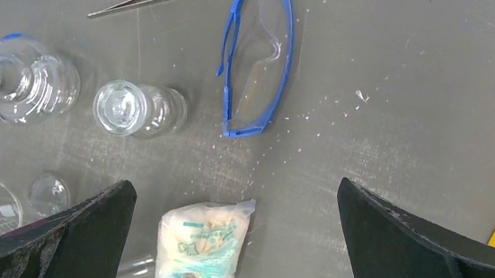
Question: Do we move right or left to line up with the test tube near (133, 269)?
Answer: left

Question: Is the small plastic bag near (201, 236) leftwards compared to the claw?
Answer: yes

Question: How far is the small plastic bag near (201, 236) beyond where the jaws currently end, along the gripper axis?
Answer: 4.9 cm

